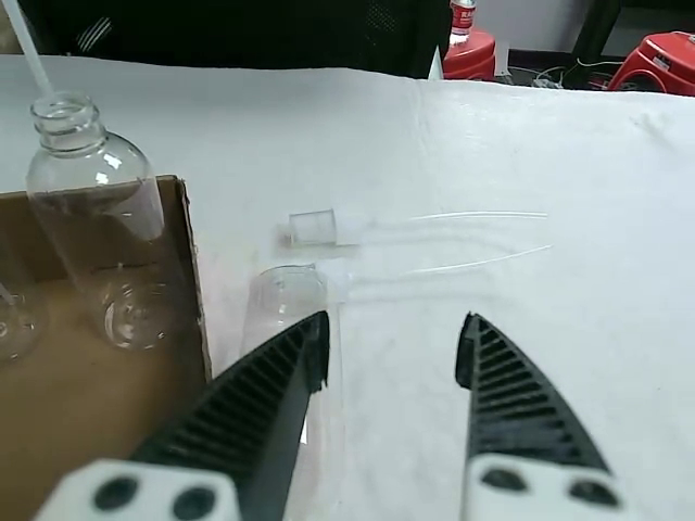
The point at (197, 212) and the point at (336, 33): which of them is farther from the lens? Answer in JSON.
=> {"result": "point at (336, 33)"}
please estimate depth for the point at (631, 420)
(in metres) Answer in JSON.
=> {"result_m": 0.224}
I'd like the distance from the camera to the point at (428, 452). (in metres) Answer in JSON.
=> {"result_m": 0.205}
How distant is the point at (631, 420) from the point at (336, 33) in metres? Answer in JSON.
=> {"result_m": 0.423}
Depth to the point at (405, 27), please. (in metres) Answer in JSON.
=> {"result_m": 0.491}
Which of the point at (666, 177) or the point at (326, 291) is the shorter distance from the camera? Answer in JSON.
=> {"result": "point at (326, 291)"}
